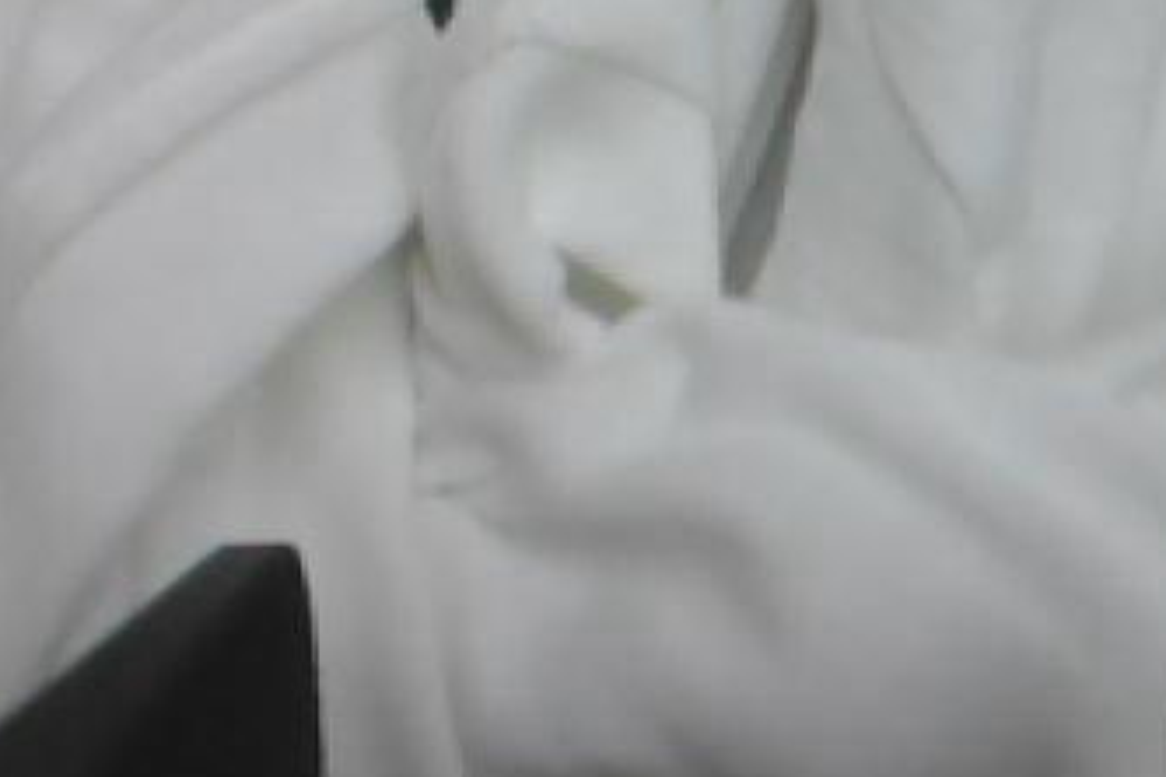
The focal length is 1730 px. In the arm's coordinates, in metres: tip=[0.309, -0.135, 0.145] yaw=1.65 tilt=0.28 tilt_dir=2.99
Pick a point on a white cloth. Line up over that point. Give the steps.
White cloth: at (964, 166)
Where the gripper would land: (758, 589)
Error right in the image ≈ 0.022 m
Error up in the image ≈ 0.032 m
Image right, in the arm's axes = (cos(yaw), sin(yaw)) = (cos(1.65), sin(1.65)) = (-0.079, 0.997)
Image up, in the arm's axes = (-sin(yaw), cos(yaw)) = (-0.997, -0.079)
Move = error right × image right + error up × image up = 0.022 × (-0.079, 0.997) + 0.032 × (-0.997, -0.079) = (-0.034, 0.019) m
Target = tip + move = (0.309, -0.135) + (-0.034, 0.019) = (0.275, -0.116) m
Length of the move = √((-0.034)² + 0.019²) = 0.039 m
Lined up already (within 0.02 m)? 0.039 ≥ 0.02, so no
